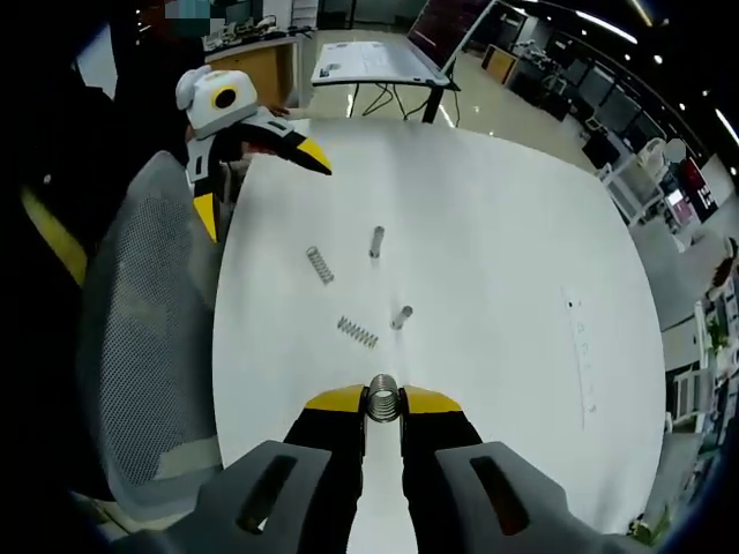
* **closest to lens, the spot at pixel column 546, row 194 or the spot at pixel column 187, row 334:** The spot at pixel column 187, row 334.
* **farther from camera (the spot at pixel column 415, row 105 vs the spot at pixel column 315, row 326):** The spot at pixel column 415, row 105.
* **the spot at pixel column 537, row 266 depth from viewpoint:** 14.9 inches.
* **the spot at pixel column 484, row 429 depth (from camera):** 10.2 inches.
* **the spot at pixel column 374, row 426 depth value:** 9.9 inches.
